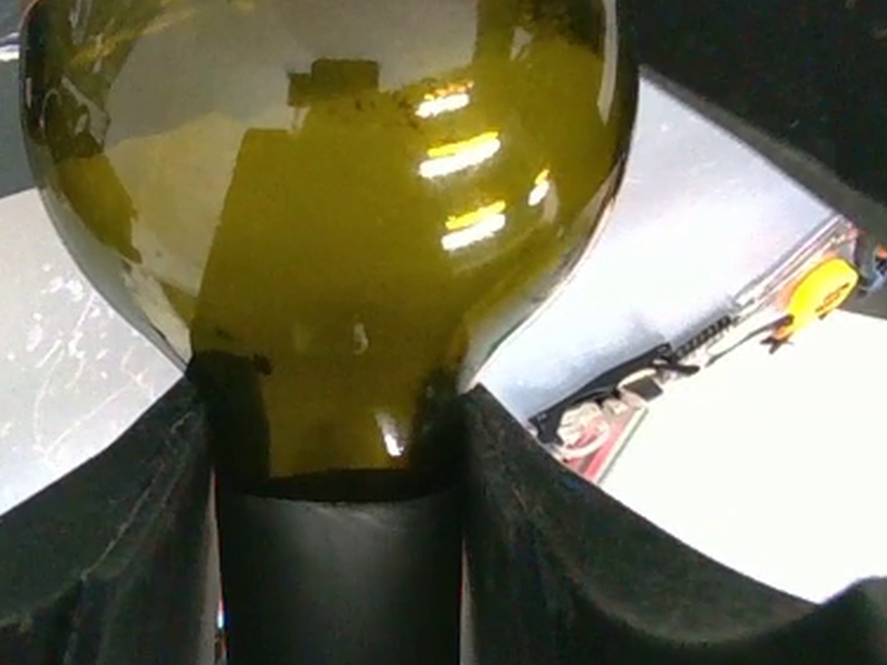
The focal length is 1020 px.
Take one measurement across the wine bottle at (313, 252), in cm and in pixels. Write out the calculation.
Physical size ≈ 5.5 cm
Opposite edges: (74, 252), (579, 252)
Apparent size = 579 − 74 = 505 px
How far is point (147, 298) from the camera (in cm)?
10.9
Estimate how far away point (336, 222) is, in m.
0.098
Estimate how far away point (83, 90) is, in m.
0.100
